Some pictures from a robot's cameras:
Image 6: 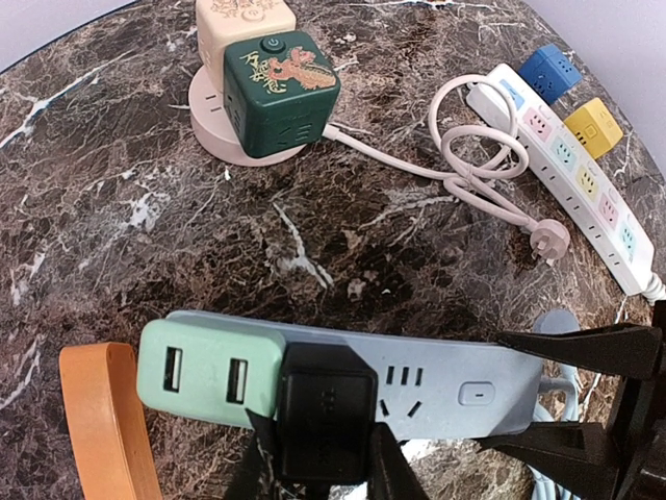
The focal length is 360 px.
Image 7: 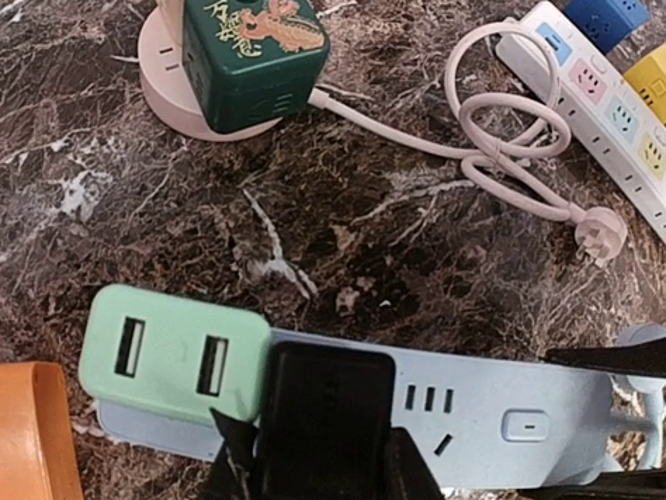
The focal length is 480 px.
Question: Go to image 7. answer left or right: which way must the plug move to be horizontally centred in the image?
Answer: Right.

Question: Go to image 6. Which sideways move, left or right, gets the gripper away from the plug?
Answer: Left.

